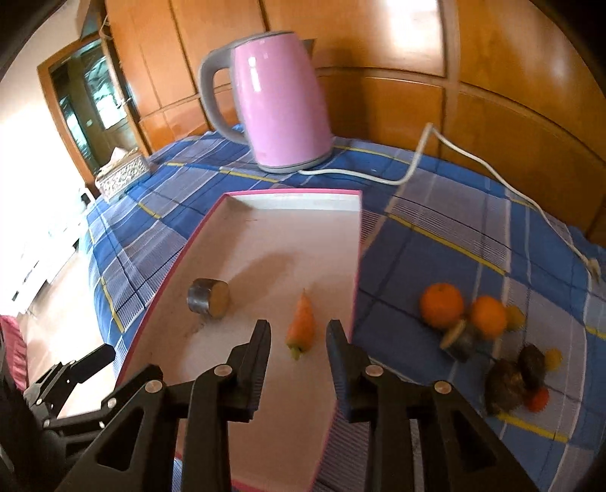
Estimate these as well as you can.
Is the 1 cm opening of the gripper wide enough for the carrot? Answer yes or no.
no
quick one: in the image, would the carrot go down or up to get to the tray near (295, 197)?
up
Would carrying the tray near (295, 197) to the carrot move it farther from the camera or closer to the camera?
closer
